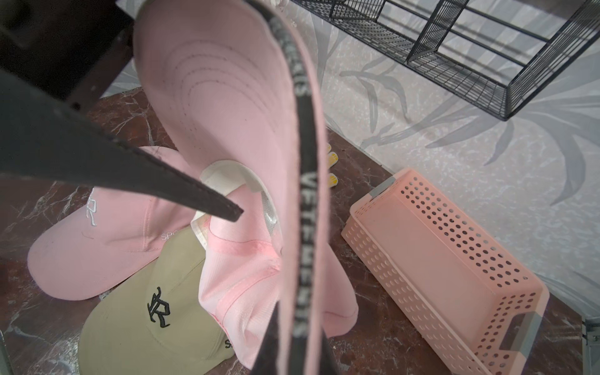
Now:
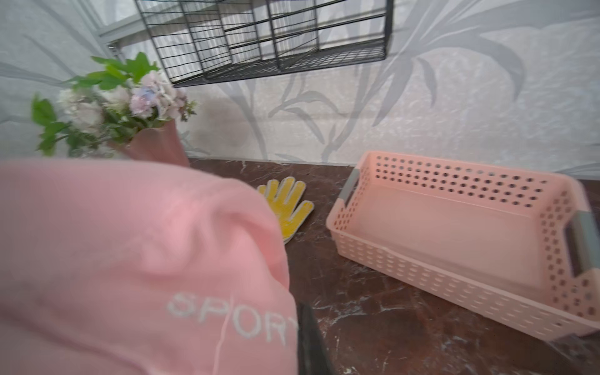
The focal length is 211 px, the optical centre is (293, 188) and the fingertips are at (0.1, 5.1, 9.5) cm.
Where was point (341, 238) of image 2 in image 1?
[354, 226]
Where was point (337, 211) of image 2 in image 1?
[363, 203]
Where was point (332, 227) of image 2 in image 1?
[353, 214]
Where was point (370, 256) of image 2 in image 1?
[369, 252]
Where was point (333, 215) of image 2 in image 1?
[358, 205]
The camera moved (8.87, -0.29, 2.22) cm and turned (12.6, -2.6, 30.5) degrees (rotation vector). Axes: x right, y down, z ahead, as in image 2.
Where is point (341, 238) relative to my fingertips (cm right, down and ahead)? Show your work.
In image 1: (354, 226)
Lens distortion: small
With the camera's turn undone = (354, 226) rotated by (-12.6, 2.6, -30.5) degrees = (391, 233)
Shift in x = 391 - 341 = 50 px
Pixels from centre = 391 - 293 = 98 px
Depth = (focal length · move right - pixels from centre · move ahead) / shift = (211 · 8.87 - 98 · 2.22) / 50 = (1871.57 - 217.56) / 50 = 1654.01 / 50 = 33.1 cm
Right of the camera ≈ 7.6 cm
Down from the camera ≈ 7.2 cm
Offset = (right, down, depth) - fingertips = (7.6, 7.2, 33.1) - (0.1, 5.1, 9.5) = (7.5, 2.1, 23.6) cm
Between the fingers? no
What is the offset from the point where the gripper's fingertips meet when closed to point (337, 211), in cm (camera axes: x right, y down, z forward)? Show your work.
In image 1: (363, 203)
Lens distortion: small
With the camera's turn undone = (363, 203) rotated by (-12.6, 2.6, -30.5) degrees = (385, 207)
Shift in x = 385 - 337 = 48 px
Pixels from centre = 385 - 293 = 92 px
Depth = (focal length · move right - pixels from centre · move ahead) / shift = (211 · 8.87 - 92 · 2.22) / 48 = (1871.57 - 204.24) / 48 = 1667.33 / 48 = 34.7 cm
Right of the camera ≈ 7.3 cm
Down from the camera ≈ 3.5 cm
Offset = (right, down, depth) - fingertips = (7.3, 3.5, 34.7) - (0.1, 5.1, 9.5) = (7.2, -1.6, 25.2) cm
Between the fingers? no
